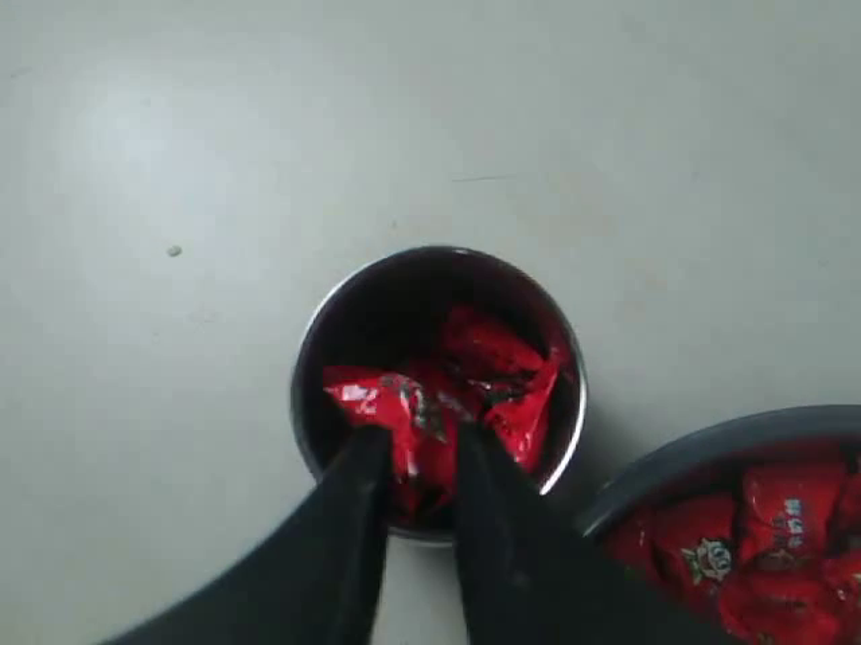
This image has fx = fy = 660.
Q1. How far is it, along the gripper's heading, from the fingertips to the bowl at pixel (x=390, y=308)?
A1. The bowl at pixel (x=390, y=308) is 6.1 centimeters ahead.

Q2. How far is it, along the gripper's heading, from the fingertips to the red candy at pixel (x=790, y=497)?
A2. The red candy at pixel (x=790, y=497) is 5.3 centimeters ahead.

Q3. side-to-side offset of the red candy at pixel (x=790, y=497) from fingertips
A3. Just about 10.3 centimeters to the right.

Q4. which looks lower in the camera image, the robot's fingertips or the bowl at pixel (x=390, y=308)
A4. The robot's fingertips are lower in the camera image.

